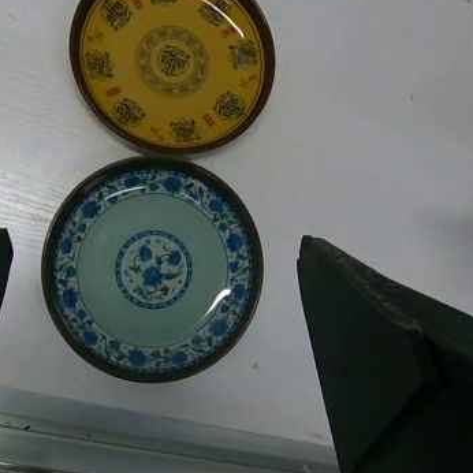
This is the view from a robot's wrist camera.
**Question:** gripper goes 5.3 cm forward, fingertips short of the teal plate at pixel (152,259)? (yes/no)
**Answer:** yes

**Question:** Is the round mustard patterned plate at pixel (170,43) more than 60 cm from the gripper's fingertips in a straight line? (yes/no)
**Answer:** no

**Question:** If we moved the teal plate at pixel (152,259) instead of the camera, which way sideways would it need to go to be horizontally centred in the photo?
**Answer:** right

